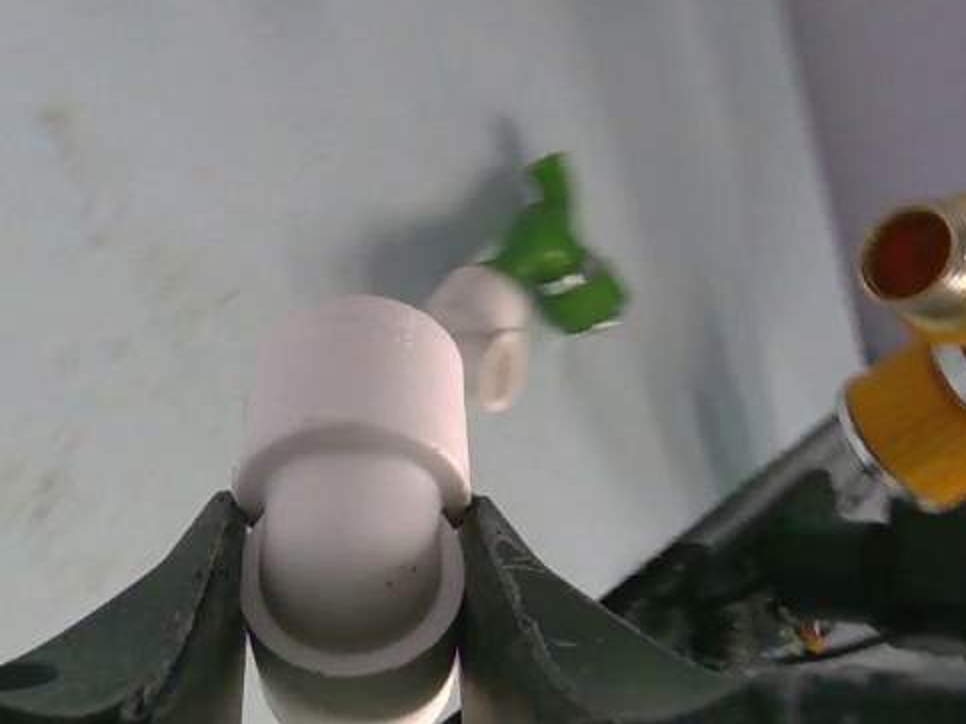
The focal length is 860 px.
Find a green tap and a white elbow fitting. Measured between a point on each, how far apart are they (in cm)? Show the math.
Green tap: at (547, 261), depth ~ 40.3 cm
White elbow fitting: at (353, 491), depth ~ 12.0 cm
Gap across the image ~ 11.6 cm
Depth gap = 40.3 - 12.0 = 28.3 cm
Total distance = sqrt(gap across the image**2 + depth gap**2) = sqrt(11.6**2 + 28.3**2) = 30.6 cm
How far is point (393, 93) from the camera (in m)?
0.387
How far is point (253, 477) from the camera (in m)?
0.127
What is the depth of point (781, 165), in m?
0.638
